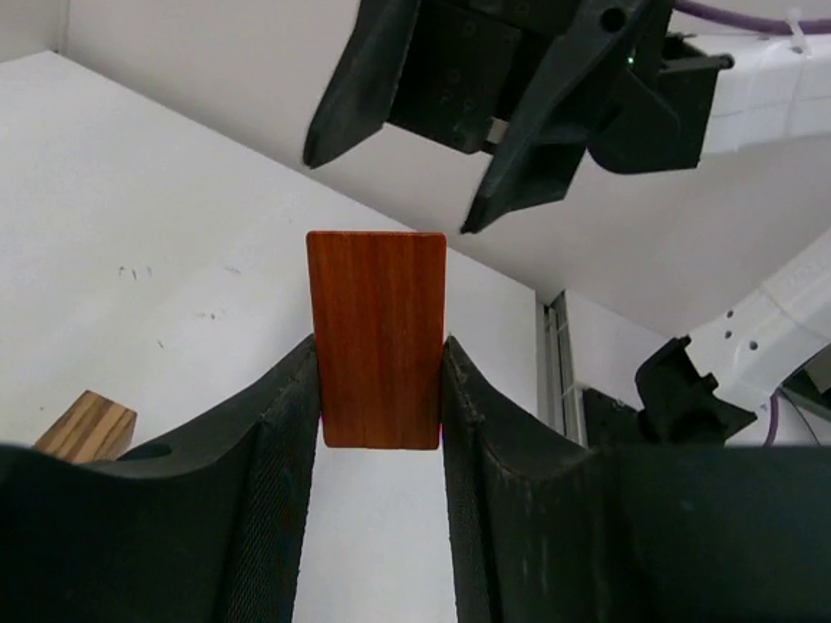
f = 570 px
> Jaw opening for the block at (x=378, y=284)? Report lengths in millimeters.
29 millimetres.
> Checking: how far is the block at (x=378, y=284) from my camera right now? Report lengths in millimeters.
123 millimetres.
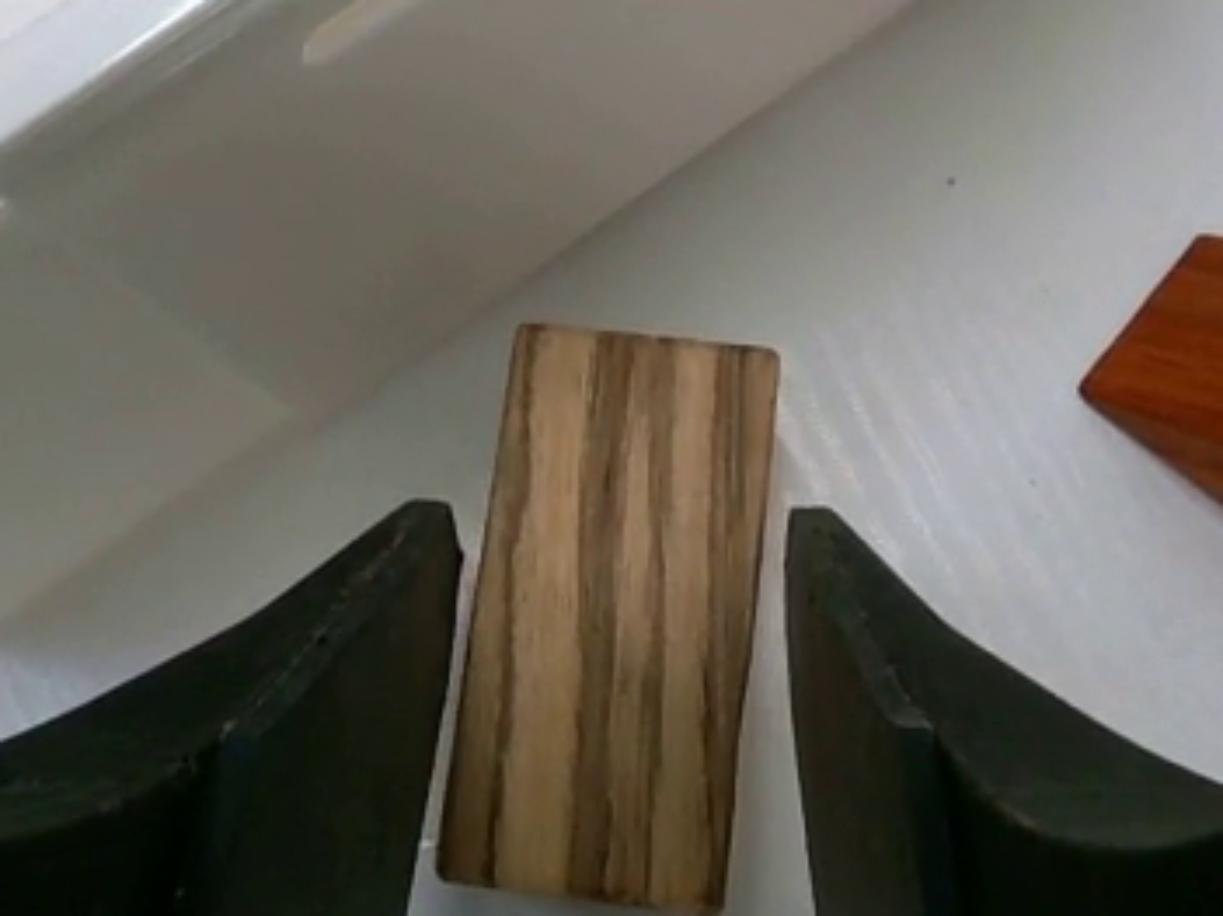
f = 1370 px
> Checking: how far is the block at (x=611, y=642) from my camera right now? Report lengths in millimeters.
131 millimetres.
